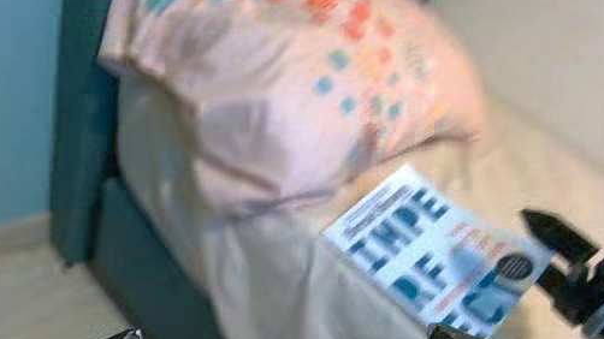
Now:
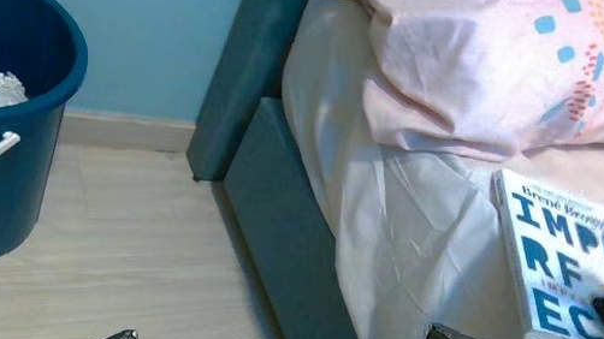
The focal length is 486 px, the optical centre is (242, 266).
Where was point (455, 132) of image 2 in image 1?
[283, 193]
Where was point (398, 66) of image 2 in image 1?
[218, 145]
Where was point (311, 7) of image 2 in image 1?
[123, 95]
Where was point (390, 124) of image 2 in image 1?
[227, 197]
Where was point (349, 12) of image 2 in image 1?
[159, 96]
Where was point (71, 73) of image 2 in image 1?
out of view
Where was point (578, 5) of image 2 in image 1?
[345, 60]
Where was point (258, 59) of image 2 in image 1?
[90, 146]
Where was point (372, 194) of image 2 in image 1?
[232, 258]
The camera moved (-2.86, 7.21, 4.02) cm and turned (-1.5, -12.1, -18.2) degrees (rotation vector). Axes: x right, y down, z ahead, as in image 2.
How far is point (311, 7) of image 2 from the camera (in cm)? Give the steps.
Match in image 1: (123, 95)
Lens distortion: small
Corrected for the turn = (123, 95) rotated by (1.5, 12.1, 18.2) degrees = (286, 71)
Disparity in y = 71 - 7 = 64 px
Pixels from centre = 71 - 266 = -195 px
Depth = (focal length · move down - pixels from centre · move ahead) / disparity = (486 · 7.21 - (-195) · 4.02) / 64 = (3504.06 - (-783.9)) / 64 = 4287.96 / 64 = 67.0 cm
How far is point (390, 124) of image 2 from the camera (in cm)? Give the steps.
Match in image 1: (227, 197)
Lens distortion: small
Corrected for the turn = (227, 197) rotated by (1.5, 12.1, 18.2) degrees = (354, 198)
Disparity in y = 198 - 124 = 74 px
Pixels from centre = 198 - 266 = -68 px
Depth = (focal length · move down - pixels from centre · move ahead) / disparity = (486 · 7.21 - (-68) · 4.02) / 74 = (3504.06 - (-273.36)) / 74 = 3777.42 / 74 = 51.0 cm
